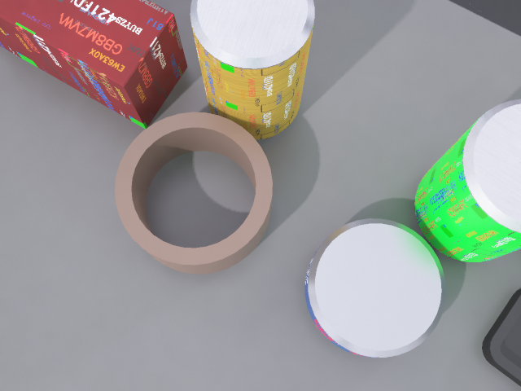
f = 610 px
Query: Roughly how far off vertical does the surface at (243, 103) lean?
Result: ~0 deg
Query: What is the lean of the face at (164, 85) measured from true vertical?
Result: ~0 deg
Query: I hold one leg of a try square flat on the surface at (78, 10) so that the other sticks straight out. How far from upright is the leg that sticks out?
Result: ~0 deg
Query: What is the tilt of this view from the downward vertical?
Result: ~14 deg
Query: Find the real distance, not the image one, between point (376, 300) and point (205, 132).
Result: ~15 cm
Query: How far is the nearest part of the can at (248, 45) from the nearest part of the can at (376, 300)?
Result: ~8 cm
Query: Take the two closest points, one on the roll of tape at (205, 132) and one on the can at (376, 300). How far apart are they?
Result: ~4 cm
